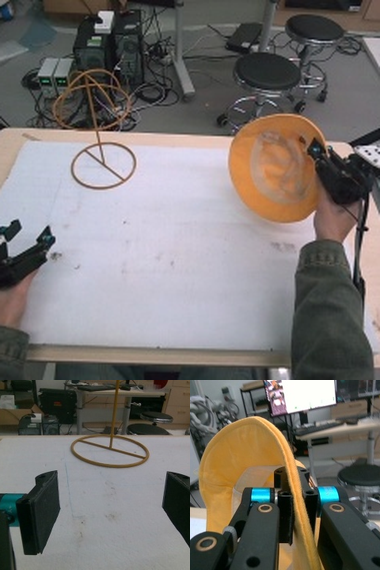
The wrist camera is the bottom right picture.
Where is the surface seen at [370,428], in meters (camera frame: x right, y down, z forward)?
(0.605, -0.328, 1.259)

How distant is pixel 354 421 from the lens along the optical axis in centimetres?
139.6

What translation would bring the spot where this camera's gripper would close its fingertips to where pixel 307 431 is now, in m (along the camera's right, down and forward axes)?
(0.176, -0.355, 1.270)

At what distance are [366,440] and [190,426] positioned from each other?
2349 millimetres

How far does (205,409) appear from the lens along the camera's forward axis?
2.713m

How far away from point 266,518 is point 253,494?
0.081 feet

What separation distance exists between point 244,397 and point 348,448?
2.305 metres

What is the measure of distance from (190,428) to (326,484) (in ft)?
6.892

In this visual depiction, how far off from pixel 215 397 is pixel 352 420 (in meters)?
2.898

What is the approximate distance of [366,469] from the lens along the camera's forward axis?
1.129 metres

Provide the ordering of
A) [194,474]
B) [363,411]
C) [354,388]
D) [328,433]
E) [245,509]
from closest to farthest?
[245,509]
[328,433]
[354,388]
[363,411]
[194,474]

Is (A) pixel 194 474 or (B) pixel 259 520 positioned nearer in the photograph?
(B) pixel 259 520

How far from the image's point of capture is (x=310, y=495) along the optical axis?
0.084 metres

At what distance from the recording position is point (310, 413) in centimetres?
285.5

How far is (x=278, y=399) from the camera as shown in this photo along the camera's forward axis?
5.278 feet

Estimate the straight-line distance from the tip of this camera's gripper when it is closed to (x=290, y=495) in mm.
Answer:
26

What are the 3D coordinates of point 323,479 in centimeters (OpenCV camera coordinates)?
(44.2, 5.1, 204.3)

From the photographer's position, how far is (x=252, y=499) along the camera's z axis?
86 mm

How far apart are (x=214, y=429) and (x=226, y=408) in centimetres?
64.6

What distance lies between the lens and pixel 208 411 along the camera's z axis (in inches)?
108.18

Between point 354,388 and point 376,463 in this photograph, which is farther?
point 376,463

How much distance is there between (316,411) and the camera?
274.6 centimetres

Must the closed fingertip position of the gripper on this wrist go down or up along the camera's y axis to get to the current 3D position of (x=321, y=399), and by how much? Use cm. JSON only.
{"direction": "up", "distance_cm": 66.8}

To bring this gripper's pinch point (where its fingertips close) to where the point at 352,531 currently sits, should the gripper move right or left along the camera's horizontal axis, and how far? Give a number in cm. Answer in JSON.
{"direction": "right", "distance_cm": 2.2}

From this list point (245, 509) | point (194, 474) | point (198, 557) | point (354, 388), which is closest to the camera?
point (198, 557)

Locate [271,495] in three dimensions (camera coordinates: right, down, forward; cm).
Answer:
(-0.7, 1.0, 8.7)

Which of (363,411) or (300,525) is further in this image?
(363,411)
